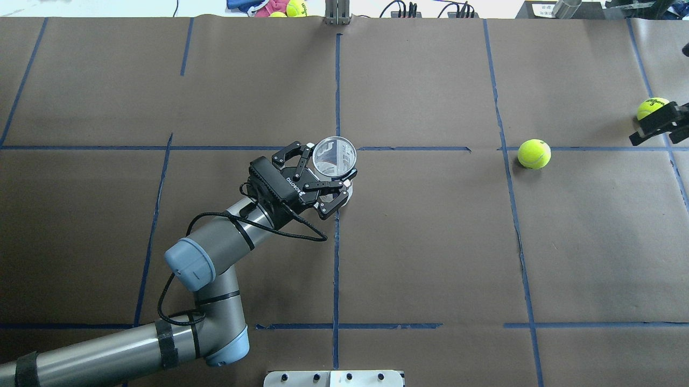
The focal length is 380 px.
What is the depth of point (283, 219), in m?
0.595
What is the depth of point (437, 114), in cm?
93.4
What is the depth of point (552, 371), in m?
0.731
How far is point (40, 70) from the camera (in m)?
0.972
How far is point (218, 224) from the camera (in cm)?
55.6
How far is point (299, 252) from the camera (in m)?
0.811
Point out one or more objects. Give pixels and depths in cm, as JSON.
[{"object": "yellow ball among toys", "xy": [295, 8], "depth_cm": 111.6}, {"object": "pink and blue toy pile", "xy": [254, 8], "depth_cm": 116.4}, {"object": "aluminium frame post", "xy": [336, 11], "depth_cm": 99.0}]
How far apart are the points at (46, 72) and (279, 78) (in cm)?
60.0
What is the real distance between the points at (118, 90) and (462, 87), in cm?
87.0
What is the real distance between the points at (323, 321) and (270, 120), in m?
0.489
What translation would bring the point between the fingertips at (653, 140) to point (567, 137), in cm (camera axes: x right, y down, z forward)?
-3.3, -3.7, 21.5
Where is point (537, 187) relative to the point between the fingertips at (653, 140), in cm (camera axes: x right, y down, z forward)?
-13.0, 8.5, 16.5
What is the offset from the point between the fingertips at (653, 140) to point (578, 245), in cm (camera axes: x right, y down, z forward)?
-6.1, 21.4, 12.5
